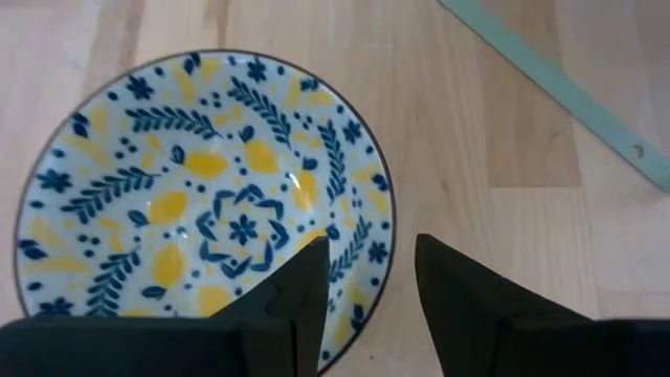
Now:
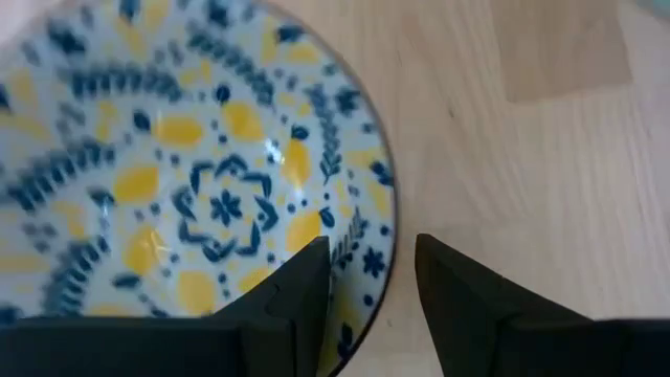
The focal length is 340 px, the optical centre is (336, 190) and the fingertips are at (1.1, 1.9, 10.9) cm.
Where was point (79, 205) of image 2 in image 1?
[120, 222]
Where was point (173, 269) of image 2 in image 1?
[194, 283]
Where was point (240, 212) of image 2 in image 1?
[255, 233]
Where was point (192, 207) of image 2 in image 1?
[213, 229]
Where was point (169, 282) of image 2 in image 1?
[190, 294]
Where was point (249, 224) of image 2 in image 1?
[263, 243]
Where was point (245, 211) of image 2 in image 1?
[260, 232]
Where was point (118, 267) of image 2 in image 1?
[147, 279]
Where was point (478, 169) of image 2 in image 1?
[461, 232]
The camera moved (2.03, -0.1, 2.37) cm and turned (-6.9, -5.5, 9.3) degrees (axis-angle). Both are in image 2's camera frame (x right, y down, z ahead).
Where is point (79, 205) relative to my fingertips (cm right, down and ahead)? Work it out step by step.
Same point in image 1: (120, 222)
Lens distortion: small
Without the rotation = (120, 222) rotated by (6.9, 5.5, -9.3) degrees = (169, 210)
Disparity in x = 169 - 79 = 90 px
Pixels from centre = 169 - 336 = -167 px
Depth = (focal length * move right - pixels from centre * move ahead) / disparity = (340 * 2.03 - (-167) * 2.37) / 90 = (690.2 - (-395.79)) / 90 = 1085.99 / 90 = 12.1 cm
Right of the camera ~ -9.3 cm
Down from the camera ~ 0.6 cm
Offset = (right, down, depth) - fingertips = (-9.3, 0.6, 12.1) - (1.1, 1.9, 10.9) = (-10.4, -1.3, 1.2) cm
Is that point where the fingertips would close? no
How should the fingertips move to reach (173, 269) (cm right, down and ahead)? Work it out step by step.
Same point in image 1: (194, 283)
Lens distortion: small
Without the rotation = (194, 283) rotated by (6.9, 5.5, -9.3) degrees = (247, 256)
Disparity in x = 247 - 173 = 74 px
Pixels from centre = 247 - 336 = -89 px
Depth = (focal length * move right - pixels from centre * move ahead) / disparity = (340 * 2.03 - (-89) * 2.37) / 74 = (690.2 - (-210.93)) / 74 = 901.13 / 74 = 12.2 cm
Right of the camera = (x - centre x) * depth / focal length = (173 - 336) * 12.2 / 340 = -5.8 cm
Down from the camera = (y - centre y) * depth / focal length = (269 - 190) * 12.2 / 340 = 2.8 cm
Offset = (right, down, depth) - fingertips = (-5.8, 2.8, 12.2) - (1.1, 1.9, 10.9) = (-6.9, 0.9, 1.3) cm
Is that point where the fingertips would close? no
